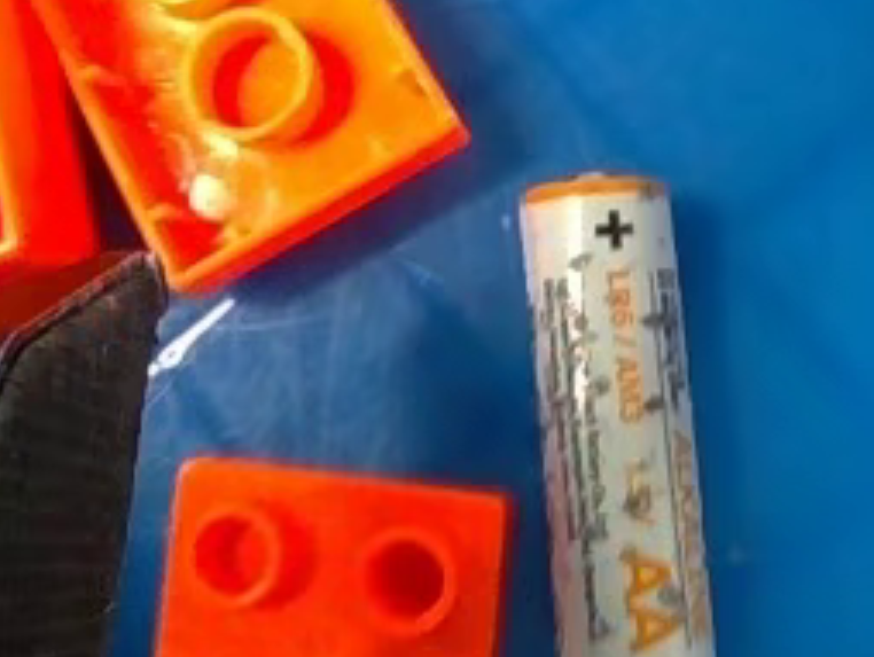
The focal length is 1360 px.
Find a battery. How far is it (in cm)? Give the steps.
Location: (634, 614)
Endpoints: (545, 463), (696, 450)
Span in pixels = sqrt((696 - 545)^2 + (463 - 450)^2) = 152 px
True span ≈ 1.4 cm
Depth = focal length * true span / span in pixels = 1360 * 1.4 / 152 = 12.5 cm
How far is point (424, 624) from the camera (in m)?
0.119
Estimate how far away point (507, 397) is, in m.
0.132
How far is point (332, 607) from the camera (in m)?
0.121
